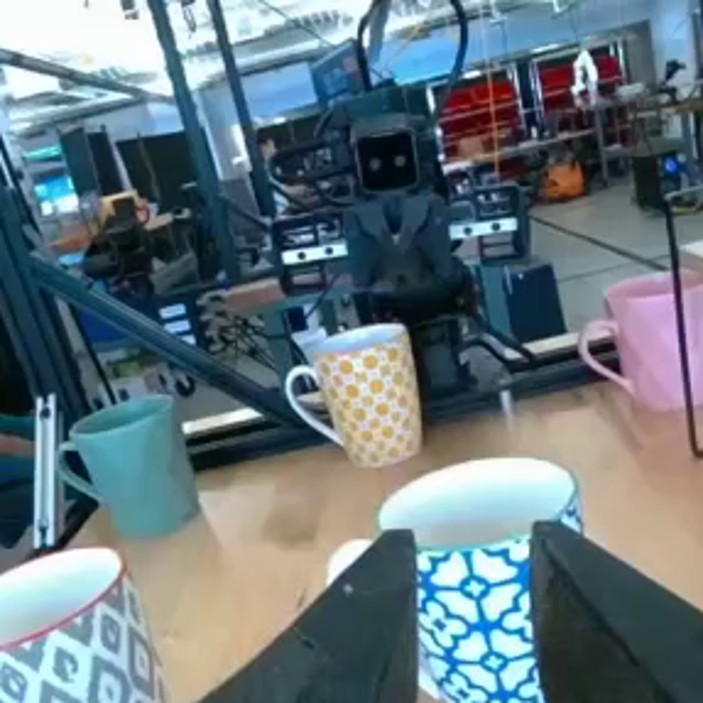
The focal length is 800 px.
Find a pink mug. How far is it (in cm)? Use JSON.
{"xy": [640, 297], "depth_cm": 66.9}
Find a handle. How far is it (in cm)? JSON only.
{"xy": [319, 424], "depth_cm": 70.2}
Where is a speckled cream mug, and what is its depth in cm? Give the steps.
Location: (361, 363)
Edge pixels: (342, 335), (364, 465)
Apparent size = √((364 − 342)² + (465 − 335)²) = 132 px
Physical size ≈ 11.6 cm
Distance from the camera = focal length × physical size ÷ apparent size = 800 × 11.6 ÷ 132 = 70.3 cm
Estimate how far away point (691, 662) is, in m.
0.067
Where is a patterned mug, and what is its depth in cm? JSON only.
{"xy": [89, 677], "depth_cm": 32.9}
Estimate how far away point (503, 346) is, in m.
0.778
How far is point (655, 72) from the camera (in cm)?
473.0
